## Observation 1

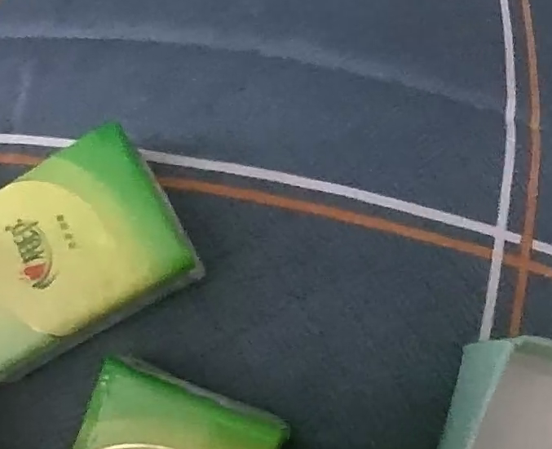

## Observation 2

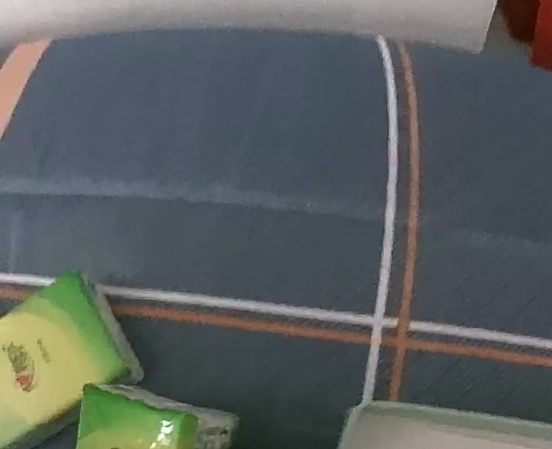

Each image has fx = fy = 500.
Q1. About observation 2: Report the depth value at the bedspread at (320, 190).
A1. Approximately 21.1 centimetres.

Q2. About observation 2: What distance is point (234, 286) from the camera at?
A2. Estimated at 19.2 centimetres.

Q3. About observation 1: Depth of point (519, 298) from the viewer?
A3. Looks like 13.9 centimetres.

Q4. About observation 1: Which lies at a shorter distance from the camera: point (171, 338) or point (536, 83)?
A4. It looks like point (171, 338) is nearer.

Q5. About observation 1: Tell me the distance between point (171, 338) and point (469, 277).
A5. Straight line: 8.8 centimetres.

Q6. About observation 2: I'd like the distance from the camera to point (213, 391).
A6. Roughly 17.4 centimetres from the viewpoint.

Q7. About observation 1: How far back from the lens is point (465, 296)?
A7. 13.8 centimetres or so.

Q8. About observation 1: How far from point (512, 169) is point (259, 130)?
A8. Around 8.2 centimetres, point to point.

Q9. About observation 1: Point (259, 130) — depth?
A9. Approximately 15.2 centimetres.

